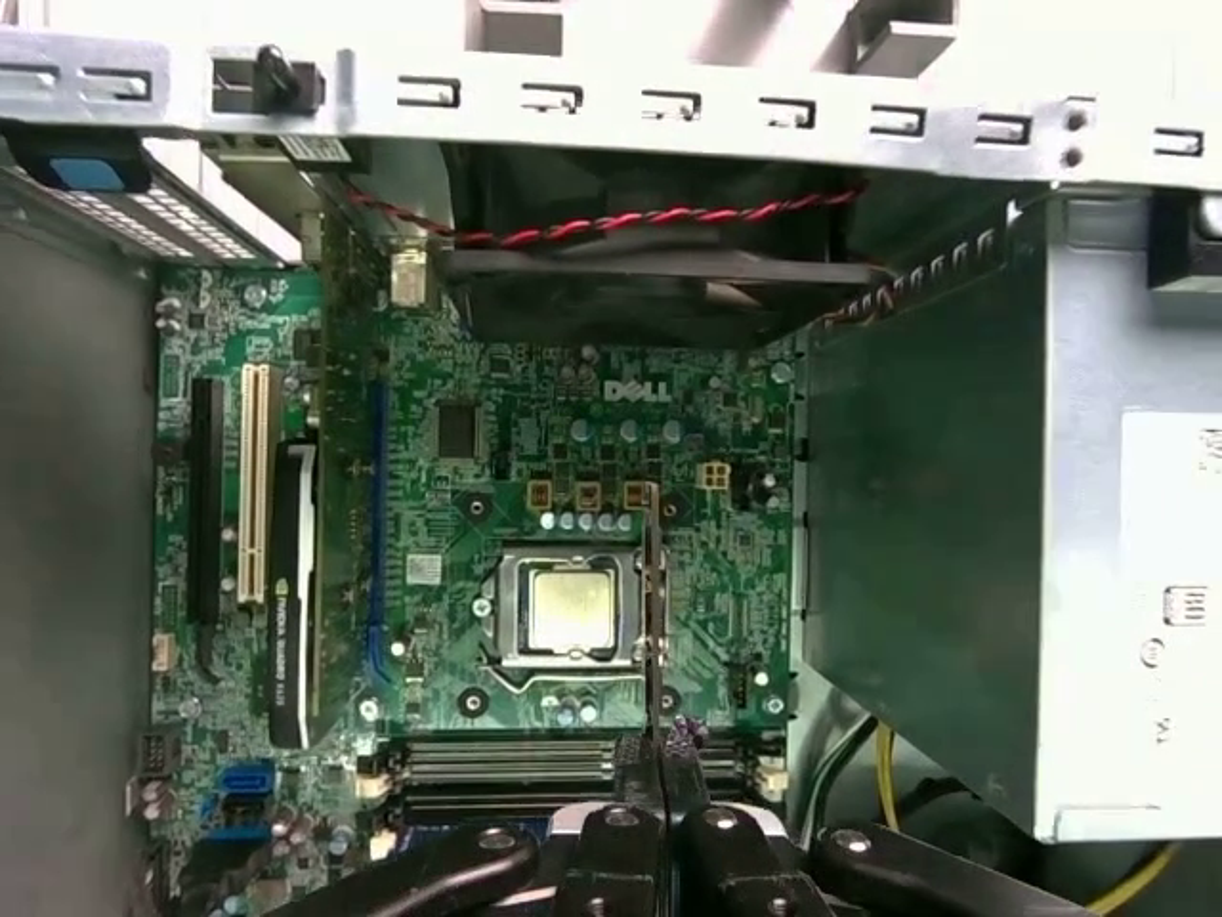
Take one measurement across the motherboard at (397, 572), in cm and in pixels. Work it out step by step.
Physical size ≈ 24.4 cm
Edge pixels: (157, 560), (790, 594)
Size in pixels = sqrt((790 - 157)^2 + (594 - 560)^2) = 634 px
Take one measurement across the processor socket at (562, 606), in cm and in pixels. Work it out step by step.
Physical size ≈ 4.7 cm
Edge pixels: (562, 545), (562, 667)
Size in pixels = 667 - 545 = 122 px
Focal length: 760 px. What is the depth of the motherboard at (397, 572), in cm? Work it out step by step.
Distance from the camera = focal length * physical size / size in pixels = 760 * 24.4 / 634 = 29.2 cm
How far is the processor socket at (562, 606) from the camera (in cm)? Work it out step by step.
Distance from the camera = focal length * physical size / size in pixels = 760 * 4.7 / 122 = 29.3 cm
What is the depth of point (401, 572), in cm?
29.1
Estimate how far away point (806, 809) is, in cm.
30.8
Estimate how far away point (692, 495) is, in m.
0.301
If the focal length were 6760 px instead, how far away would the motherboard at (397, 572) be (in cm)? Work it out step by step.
Distance from the camera = focal length * physical size / size in pixels = 6760 * 24.4 / 634 = 260.2 cm
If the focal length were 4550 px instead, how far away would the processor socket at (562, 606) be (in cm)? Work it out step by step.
Distance from the camera = focal length * physical size / size in pixels = 4550 * 4.7 / 122 = 175.3 cm
